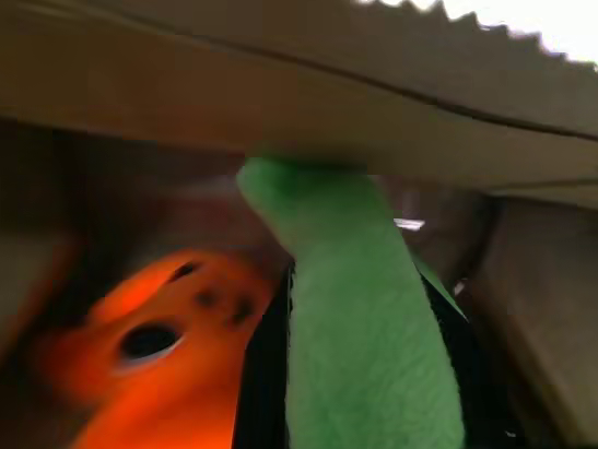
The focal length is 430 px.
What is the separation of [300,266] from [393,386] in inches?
1.11

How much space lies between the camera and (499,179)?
0.09 meters

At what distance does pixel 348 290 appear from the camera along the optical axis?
0.222ft

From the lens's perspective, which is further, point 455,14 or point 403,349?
point 403,349

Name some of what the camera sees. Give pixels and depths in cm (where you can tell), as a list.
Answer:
- orange toy [150, 370]
- green toy [359, 349]: 6.1 cm

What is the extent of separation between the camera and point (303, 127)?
2.89 inches

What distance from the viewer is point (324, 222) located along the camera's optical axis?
0.264ft

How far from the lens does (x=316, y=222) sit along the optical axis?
0.08 metres

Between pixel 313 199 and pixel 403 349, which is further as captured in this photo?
pixel 313 199

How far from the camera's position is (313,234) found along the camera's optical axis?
80mm

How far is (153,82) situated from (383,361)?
51 mm

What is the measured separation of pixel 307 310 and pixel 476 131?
0.123 feet

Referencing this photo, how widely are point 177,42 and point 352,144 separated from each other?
3.8 cm

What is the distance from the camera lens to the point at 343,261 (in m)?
0.07

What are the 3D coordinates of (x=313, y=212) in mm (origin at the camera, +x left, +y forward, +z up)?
(-3, 83, 2)

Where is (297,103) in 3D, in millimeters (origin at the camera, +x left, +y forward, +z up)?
(0, 63, 18)

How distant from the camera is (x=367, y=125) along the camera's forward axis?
68mm

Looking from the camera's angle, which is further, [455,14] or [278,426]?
[278,426]
